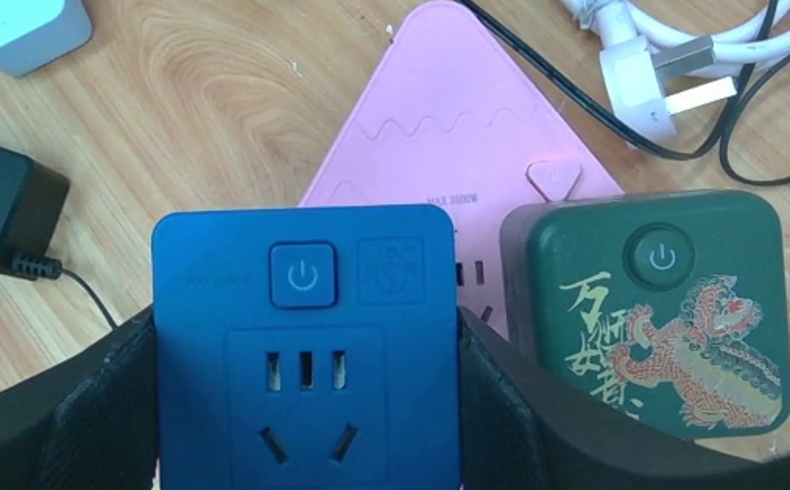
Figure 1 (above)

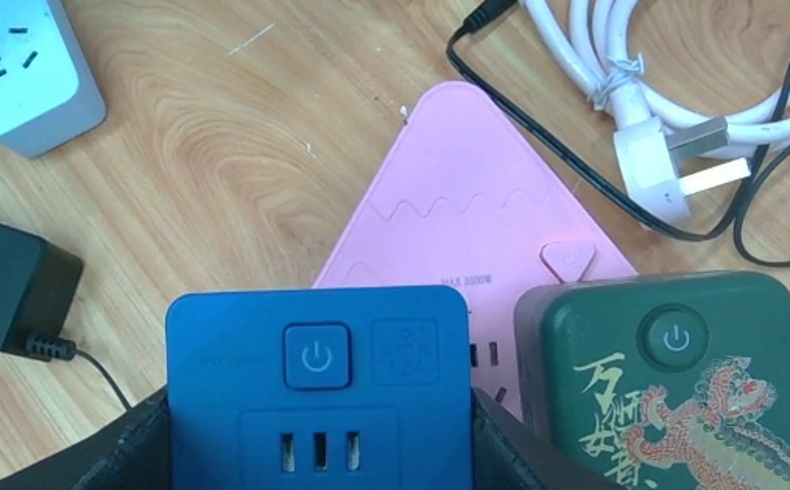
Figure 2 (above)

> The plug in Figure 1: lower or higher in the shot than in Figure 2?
Higher.
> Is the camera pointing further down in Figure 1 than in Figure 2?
Yes.
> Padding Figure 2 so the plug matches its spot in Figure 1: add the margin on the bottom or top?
Bottom.
